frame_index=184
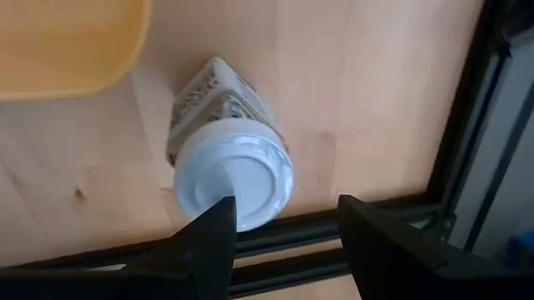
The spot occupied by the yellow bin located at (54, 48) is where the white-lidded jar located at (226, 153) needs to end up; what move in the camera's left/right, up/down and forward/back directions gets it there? 95 mm to the left; 57 mm up; 43 mm forward
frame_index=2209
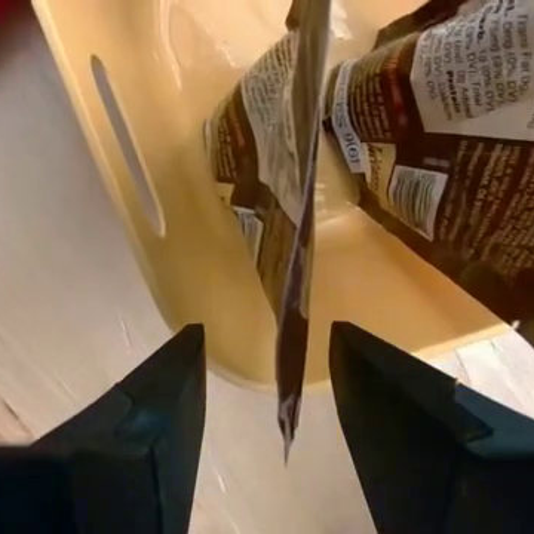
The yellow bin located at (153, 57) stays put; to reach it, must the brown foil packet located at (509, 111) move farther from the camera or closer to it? Farther
